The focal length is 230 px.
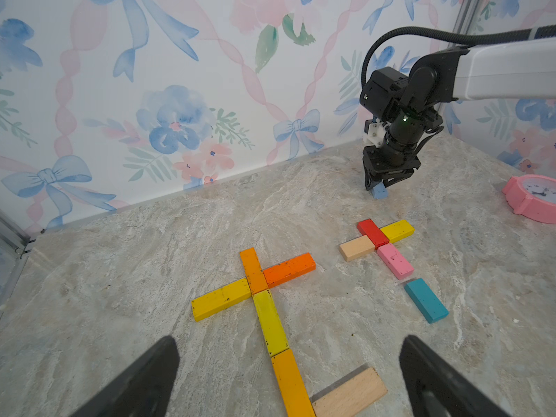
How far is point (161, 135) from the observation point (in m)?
0.542

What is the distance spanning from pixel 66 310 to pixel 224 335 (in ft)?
0.891

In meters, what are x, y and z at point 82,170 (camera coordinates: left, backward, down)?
(0.416, -0.525, -0.076)

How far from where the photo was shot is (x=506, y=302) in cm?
34.1

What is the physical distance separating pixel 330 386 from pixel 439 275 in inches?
9.92

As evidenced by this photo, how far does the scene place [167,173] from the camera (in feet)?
1.948

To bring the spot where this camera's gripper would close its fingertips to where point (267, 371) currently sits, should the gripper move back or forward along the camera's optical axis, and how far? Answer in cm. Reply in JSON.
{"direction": "forward", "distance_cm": 21.4}

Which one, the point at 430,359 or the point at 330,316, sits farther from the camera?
the point at 330,316

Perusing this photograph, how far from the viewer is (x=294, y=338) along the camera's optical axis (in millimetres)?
334

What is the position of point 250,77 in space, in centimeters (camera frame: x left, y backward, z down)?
(6.2, -53.7, -27.8)

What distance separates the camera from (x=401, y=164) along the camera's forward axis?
439 mm

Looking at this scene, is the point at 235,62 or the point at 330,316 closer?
the point at 330,316

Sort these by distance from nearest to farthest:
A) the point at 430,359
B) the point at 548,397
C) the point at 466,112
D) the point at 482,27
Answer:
the point at 430,359 → the point at 548,397 → the point at 482,27 → the point at 466,112

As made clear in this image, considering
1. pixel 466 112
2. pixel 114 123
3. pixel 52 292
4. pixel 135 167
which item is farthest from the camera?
pixel 466 112

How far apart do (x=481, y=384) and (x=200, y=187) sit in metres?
0.622

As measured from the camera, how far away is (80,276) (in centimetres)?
44.3

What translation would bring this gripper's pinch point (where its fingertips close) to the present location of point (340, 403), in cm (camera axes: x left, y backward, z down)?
(-6.8, -17.2, 16.2)

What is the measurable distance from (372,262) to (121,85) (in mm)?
567

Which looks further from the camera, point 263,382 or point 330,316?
point 330,316

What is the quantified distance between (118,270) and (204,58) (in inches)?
16.57

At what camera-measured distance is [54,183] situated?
1.706ft

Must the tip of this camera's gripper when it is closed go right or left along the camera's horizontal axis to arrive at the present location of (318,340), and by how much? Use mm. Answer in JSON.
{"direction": "right", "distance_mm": 54}

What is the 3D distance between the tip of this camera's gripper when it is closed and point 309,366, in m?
0.261

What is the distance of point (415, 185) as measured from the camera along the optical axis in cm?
55.0

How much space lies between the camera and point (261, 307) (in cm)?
35.5

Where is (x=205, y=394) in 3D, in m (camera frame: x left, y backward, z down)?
(0.090, -0.298, 0.221)

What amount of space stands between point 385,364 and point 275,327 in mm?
154
